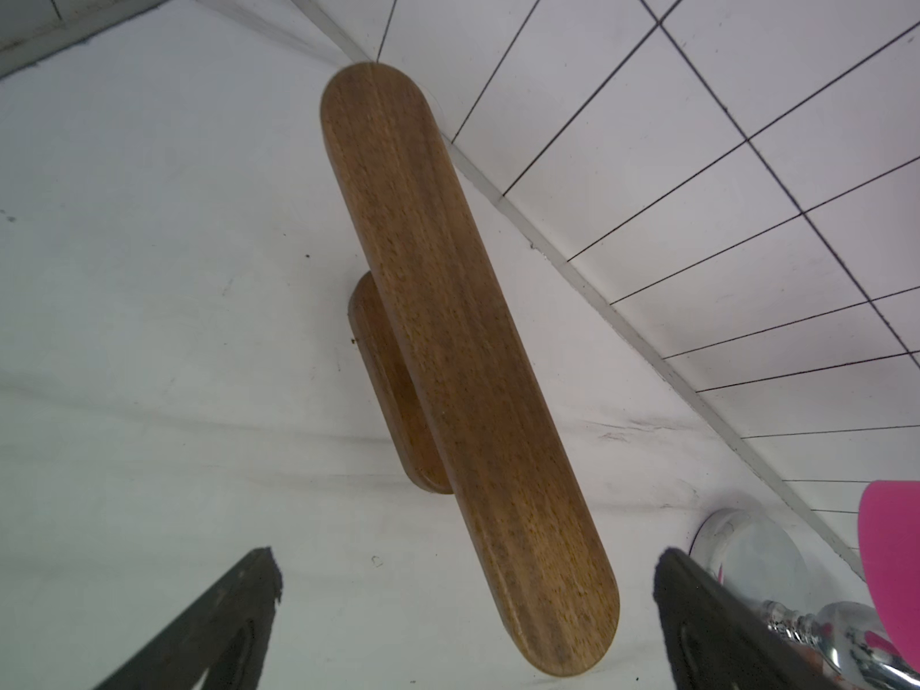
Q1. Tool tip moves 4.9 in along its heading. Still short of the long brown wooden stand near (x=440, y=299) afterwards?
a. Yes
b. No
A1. b

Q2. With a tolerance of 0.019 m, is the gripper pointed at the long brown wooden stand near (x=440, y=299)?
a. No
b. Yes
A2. a

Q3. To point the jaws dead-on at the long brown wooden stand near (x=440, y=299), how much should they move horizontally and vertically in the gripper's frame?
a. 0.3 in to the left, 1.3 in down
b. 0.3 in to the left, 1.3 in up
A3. b

